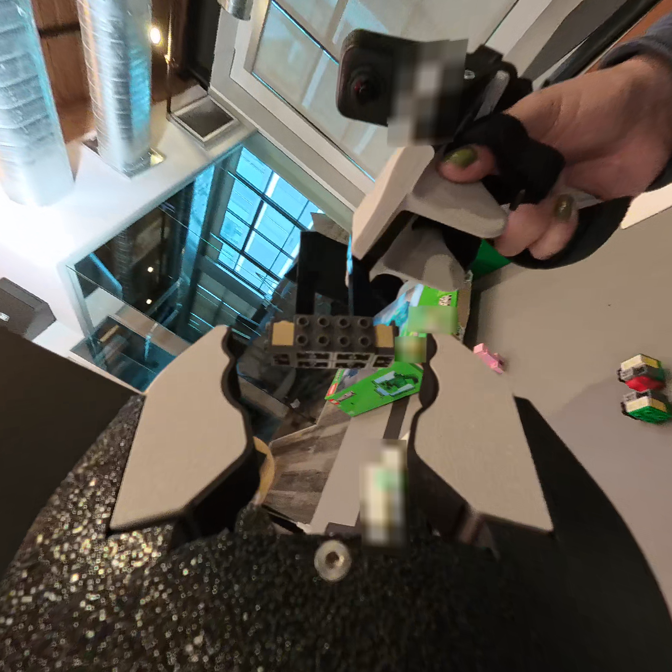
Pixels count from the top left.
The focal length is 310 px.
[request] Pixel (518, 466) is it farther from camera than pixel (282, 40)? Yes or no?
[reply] no
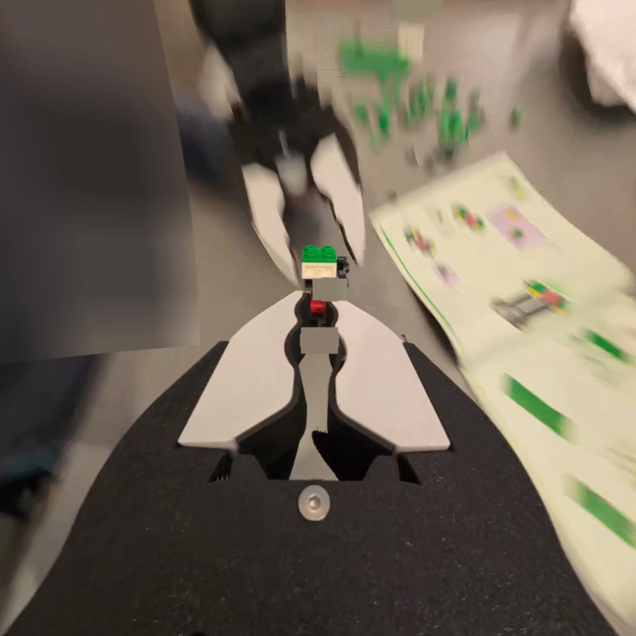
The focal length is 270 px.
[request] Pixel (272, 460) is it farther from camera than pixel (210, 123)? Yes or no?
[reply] no
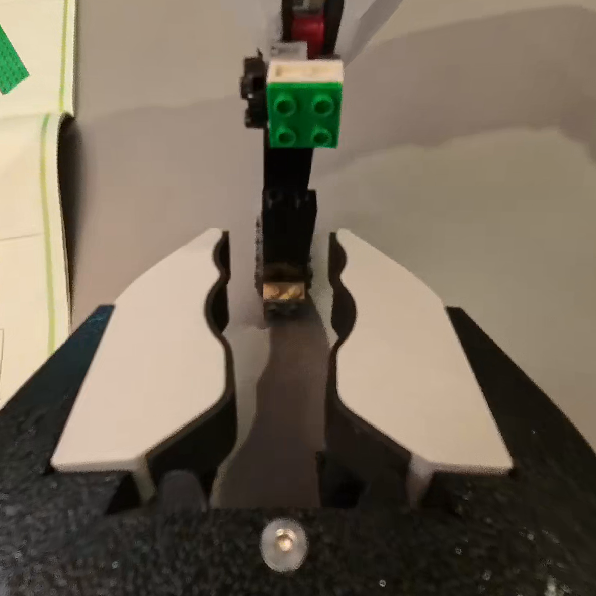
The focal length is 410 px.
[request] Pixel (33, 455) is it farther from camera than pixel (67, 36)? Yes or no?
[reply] no
